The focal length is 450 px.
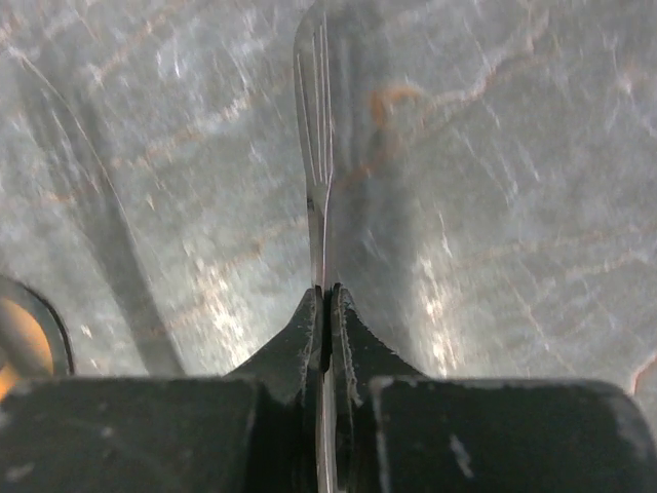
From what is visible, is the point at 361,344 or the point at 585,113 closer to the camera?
the point at 361,344

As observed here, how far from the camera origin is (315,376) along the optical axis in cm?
8.0

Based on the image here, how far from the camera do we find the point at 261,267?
16.4cm

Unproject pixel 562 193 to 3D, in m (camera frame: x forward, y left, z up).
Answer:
(0.152, -0.081, 0.018)

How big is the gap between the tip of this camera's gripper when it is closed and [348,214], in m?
0.031

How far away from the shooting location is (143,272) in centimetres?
16.9

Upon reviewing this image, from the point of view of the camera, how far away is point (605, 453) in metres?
0.030

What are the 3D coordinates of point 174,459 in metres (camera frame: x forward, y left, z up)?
(0.031, 0.011, -0.015)

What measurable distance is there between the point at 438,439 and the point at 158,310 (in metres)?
0.157

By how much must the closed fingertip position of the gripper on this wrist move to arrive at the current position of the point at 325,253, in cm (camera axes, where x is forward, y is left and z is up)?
(1.1, 0.1, 1.5)

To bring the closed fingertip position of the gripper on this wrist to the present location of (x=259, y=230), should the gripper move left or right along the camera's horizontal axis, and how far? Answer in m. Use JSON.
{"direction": "left", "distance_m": 0.025}

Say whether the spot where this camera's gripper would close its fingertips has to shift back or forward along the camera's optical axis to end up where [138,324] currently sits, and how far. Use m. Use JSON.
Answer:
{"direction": "forward", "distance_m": 0.022}

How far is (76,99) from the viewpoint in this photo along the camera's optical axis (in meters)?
0.164

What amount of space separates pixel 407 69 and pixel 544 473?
0.145 metres

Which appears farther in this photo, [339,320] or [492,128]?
[492,128]

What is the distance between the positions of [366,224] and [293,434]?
0.115 m

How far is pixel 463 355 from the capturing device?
0.162m

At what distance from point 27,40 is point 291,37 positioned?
0.098m

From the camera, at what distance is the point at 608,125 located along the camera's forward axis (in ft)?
0.488

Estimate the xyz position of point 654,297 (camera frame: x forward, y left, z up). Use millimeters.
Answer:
(153, -115, -18)

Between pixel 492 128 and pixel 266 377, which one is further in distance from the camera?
pixel 492 128

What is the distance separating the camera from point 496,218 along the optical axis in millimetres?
155

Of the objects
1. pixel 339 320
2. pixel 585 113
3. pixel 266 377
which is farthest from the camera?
pixel 585 113

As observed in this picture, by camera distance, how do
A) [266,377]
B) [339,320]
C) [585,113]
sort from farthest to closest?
[585,113] > [339,320] > [266,377]

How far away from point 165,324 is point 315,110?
0.320 ft

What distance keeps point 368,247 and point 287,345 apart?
0.239 ft

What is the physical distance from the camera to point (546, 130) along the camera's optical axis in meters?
0.151
